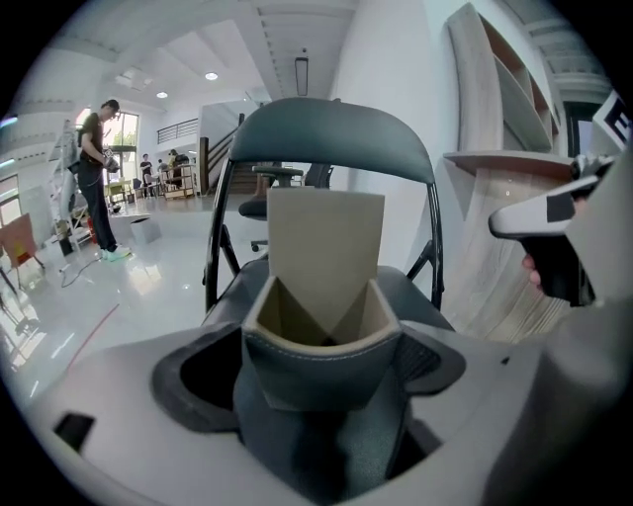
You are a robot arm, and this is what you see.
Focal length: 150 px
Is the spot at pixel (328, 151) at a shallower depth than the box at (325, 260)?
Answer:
nope
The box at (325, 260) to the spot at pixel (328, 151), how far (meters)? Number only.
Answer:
0.255
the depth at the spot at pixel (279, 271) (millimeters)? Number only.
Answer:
112
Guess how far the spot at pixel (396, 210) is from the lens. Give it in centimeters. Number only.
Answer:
50.2
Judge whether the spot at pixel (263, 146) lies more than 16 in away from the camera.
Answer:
nope
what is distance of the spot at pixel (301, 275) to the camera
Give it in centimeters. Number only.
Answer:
11.3
